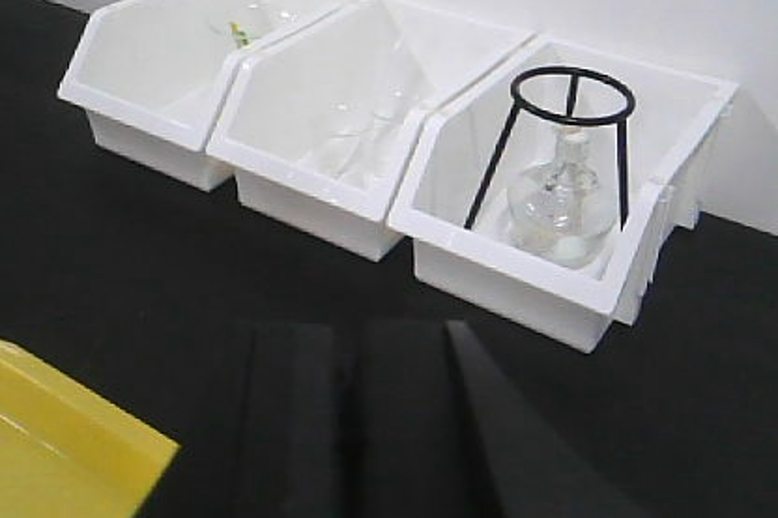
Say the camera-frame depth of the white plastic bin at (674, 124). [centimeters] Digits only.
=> 67.7
